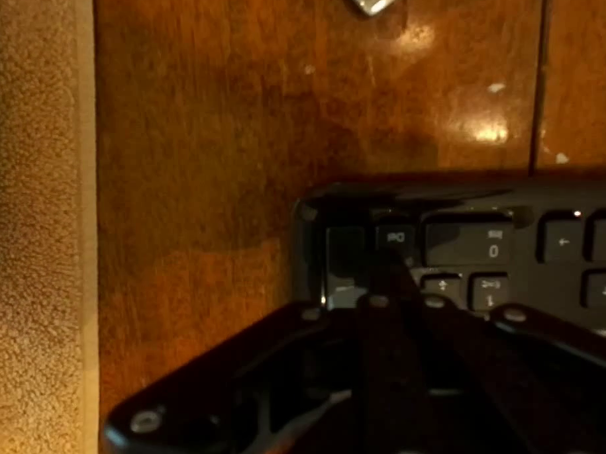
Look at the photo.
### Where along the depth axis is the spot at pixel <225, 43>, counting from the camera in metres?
roughly 0.177 metres

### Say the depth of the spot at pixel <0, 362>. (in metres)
roughly 0.202 metres

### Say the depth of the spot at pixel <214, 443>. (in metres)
roughly 0.087 metres

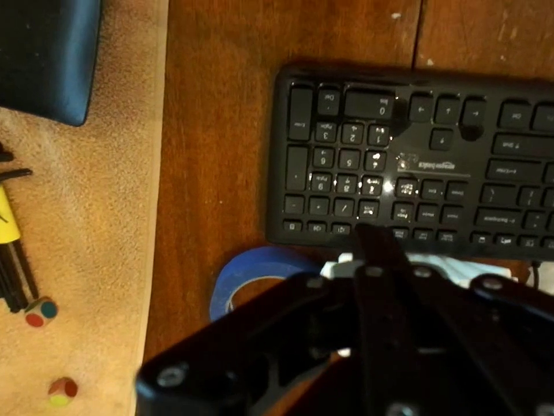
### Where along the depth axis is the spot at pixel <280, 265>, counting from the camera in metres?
roughly 0.344 metres

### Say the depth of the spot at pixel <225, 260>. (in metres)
roughly 0.371 metres

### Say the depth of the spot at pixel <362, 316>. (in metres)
roughly 0.098 metres

